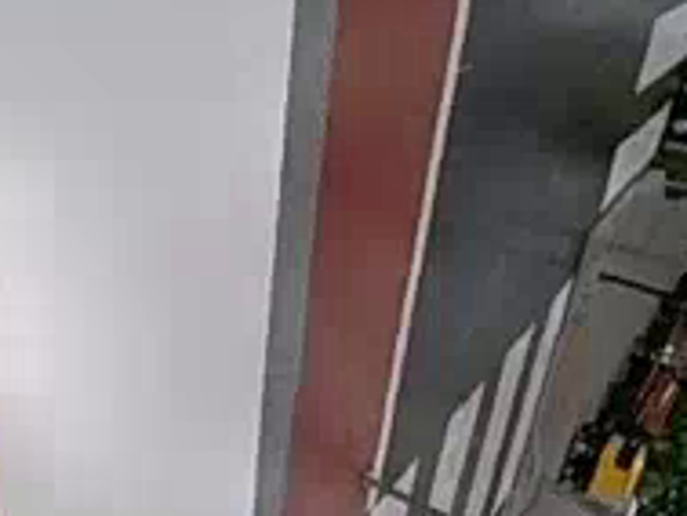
Tell me the distance from the viewpoint to pixel (x=165, y=23).
=> 1.3 ft
Tell me the distance from the viewpoint to pixel (x=503, y=466).
=> 21.4 ft
Tell me the distance from the viewpoint to pixel (x=496, y=223).
=> 13.8 ft
Tell me the distance from the viewpoint to pixel (x=667, y=165).
=> 27.2 ft
